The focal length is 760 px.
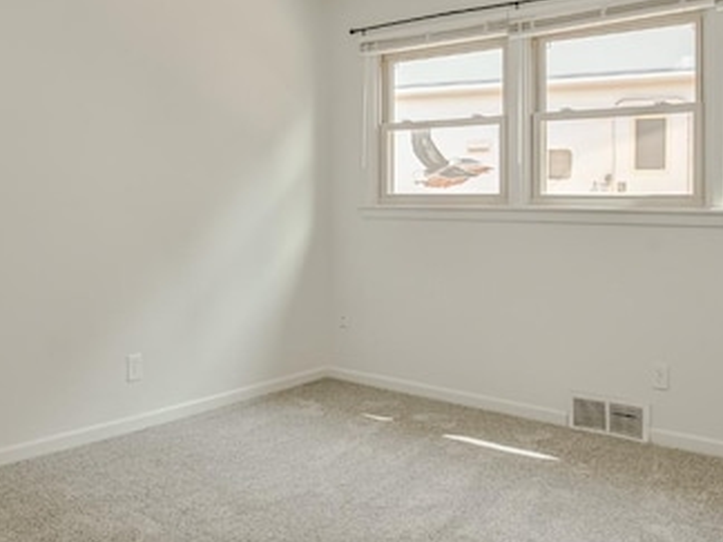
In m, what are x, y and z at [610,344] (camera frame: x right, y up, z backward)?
(1.17, -0.34, -3.70)

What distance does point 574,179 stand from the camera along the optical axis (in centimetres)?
384

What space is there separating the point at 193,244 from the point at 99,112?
0.83 m

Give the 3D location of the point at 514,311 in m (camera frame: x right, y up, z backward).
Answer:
(0.78, -0.20, -3.99)

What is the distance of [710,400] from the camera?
3.45m

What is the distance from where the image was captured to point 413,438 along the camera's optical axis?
363cm

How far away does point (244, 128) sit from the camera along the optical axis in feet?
13.5

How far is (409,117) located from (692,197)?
1.63 meters

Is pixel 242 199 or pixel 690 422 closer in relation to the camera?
pixel 690 422

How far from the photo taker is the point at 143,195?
363 cm

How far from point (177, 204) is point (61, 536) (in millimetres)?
1737

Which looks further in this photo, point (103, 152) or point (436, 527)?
point (103, 152)

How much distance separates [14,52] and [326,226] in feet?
7.06

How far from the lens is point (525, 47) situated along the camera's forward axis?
3.83 meters

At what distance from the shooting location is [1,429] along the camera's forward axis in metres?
3.17

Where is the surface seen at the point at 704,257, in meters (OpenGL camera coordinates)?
(1.49, 0.07, -3.41)

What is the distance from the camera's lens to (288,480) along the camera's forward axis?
10.1 ft

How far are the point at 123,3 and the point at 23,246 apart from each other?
1231 mm

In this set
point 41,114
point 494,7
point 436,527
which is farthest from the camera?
point 494,7

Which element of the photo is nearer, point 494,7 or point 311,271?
point 494,7

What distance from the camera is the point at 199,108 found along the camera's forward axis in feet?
12.6

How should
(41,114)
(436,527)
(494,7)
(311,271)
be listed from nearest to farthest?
(436,527)
(41,114)
(494,7)
(311,271)

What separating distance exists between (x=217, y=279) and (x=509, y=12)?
2.05 m
